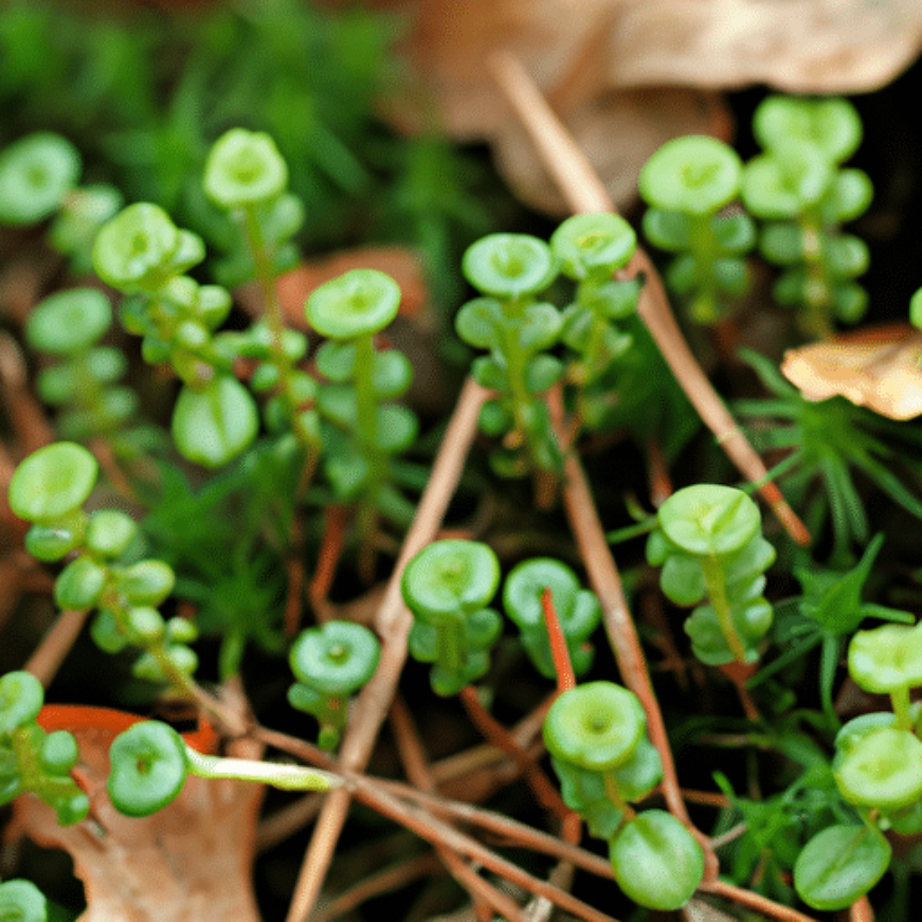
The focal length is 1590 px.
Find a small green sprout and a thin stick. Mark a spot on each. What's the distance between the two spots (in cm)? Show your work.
Small green sprout: pixel (362, 391), depth ≈ 13.1 cm
Thin stick: pixel (650, 294), depth ≈ 14.3 cm
Gap across the image ≈ 2.7 cm
Depth gap = 14.3 - 13.1 = 1.2 cm
Total distance = √(gap across the image² + depth gap²) = √(2.7² + 1.2²) = 3.0 cm
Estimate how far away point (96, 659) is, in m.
0.14
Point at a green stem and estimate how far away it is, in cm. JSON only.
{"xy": [276, 325], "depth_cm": 13.4}
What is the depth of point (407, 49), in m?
0.18
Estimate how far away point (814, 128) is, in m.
0.14
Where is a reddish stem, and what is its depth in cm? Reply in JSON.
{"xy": [557, 643], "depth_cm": 12.2}
